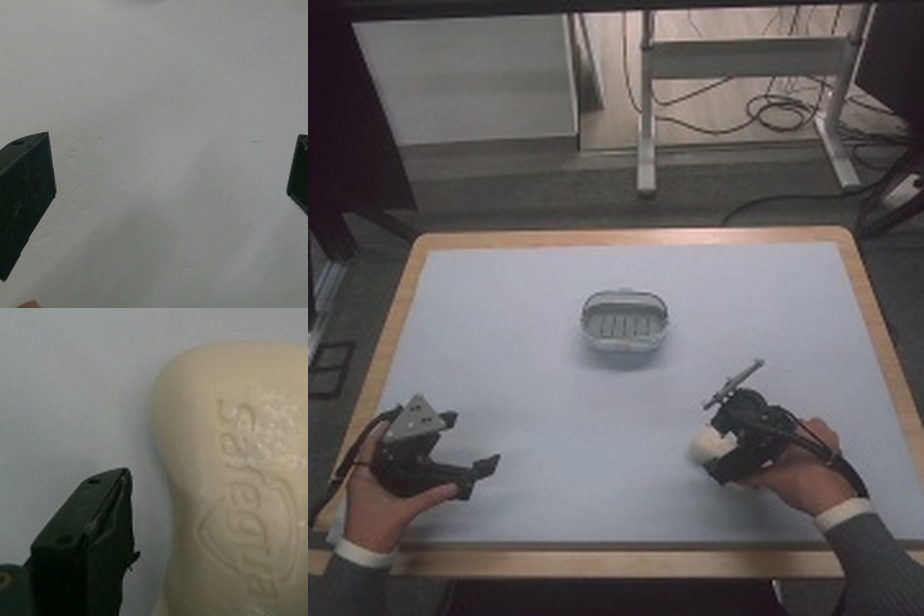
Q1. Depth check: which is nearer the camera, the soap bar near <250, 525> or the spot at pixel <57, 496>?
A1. soap bar near <250, 525>

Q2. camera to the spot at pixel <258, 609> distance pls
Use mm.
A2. 90

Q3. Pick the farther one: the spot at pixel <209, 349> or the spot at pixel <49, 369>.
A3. spot at pixel <49, 369>

